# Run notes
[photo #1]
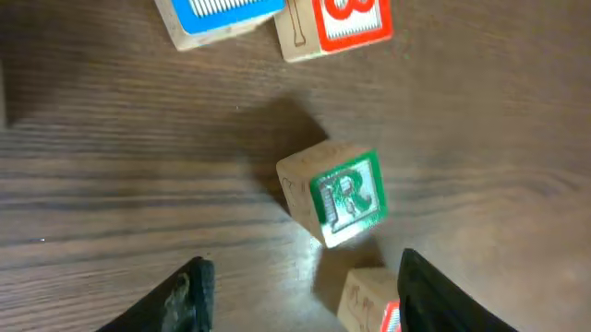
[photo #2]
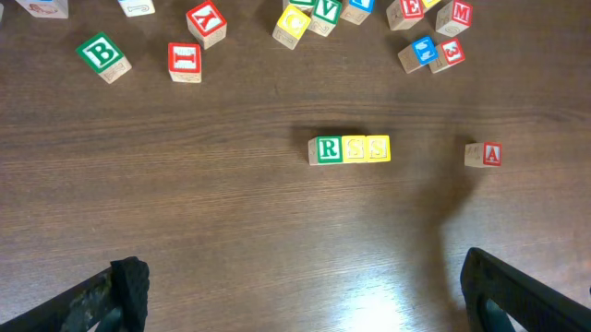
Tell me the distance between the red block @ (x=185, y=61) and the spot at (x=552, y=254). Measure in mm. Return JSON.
{"estimate_mm": 579}
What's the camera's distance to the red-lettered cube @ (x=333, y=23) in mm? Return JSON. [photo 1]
{"estimate_mm": 96}
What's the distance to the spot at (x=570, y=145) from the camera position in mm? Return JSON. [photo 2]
{"estimate_mm": 474}
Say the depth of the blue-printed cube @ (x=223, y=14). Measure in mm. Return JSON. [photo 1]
{"estimate_mm": 82}
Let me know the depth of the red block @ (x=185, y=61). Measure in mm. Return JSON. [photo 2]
{"estimate_mm": 301}
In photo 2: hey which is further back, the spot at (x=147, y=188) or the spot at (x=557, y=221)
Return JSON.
{"estimate": "spot at (x=557, y=221)"}
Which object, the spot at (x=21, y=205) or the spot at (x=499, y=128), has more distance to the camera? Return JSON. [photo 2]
{"estimate": "spot at (x=499, y=128)"}
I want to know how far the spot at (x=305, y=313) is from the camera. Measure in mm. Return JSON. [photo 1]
{"estimate_mm": 154}
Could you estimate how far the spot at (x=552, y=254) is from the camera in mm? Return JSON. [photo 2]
{"estimate_mm": 454}
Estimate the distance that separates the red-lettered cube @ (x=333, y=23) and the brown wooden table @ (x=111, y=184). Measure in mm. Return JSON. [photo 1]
{"estimate_mm": 94}
